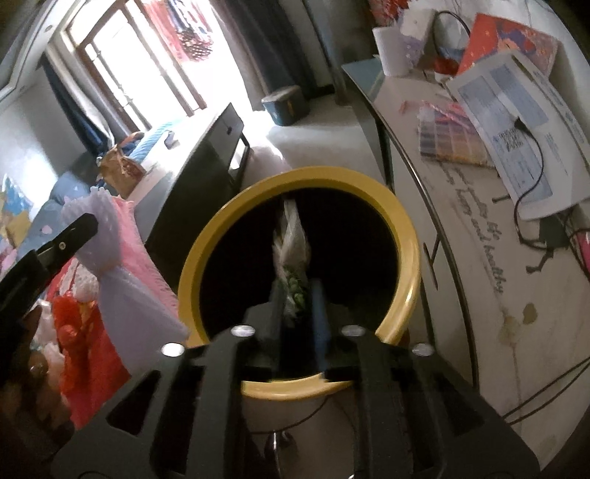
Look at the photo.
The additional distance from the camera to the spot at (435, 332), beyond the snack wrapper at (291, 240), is 10.3 in.
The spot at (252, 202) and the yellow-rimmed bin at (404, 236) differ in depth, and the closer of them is the yellow-rimmed bin at (404, 236).
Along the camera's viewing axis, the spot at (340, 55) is 46.2 in out.
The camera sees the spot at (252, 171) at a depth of 53.7 in.
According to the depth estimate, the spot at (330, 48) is 45.6 in from the camera.
